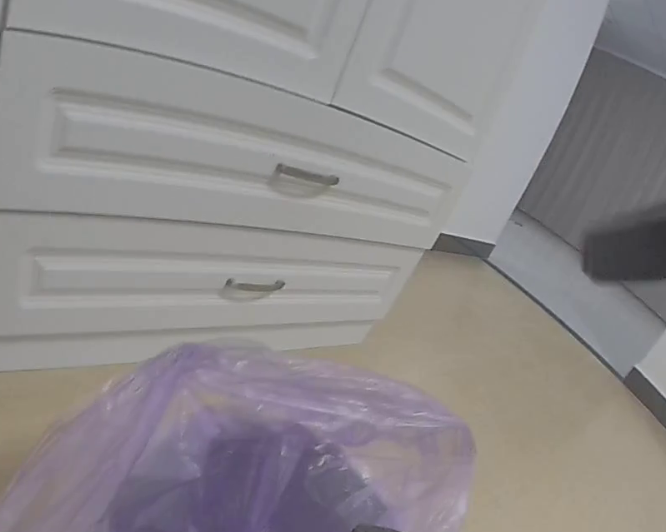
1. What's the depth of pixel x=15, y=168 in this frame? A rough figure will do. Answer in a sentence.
The camera is separated from pixel x=15, y=168 by 35 cm.
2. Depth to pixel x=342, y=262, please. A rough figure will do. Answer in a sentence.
The z-distance from the camera to pixel x=342, y=262 is 78 cm.
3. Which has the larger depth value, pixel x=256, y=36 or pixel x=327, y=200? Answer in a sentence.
Comparing pixel x=327, y=200 and pixel x=256, y=36, the more distant object is pixel x=327, y=200.
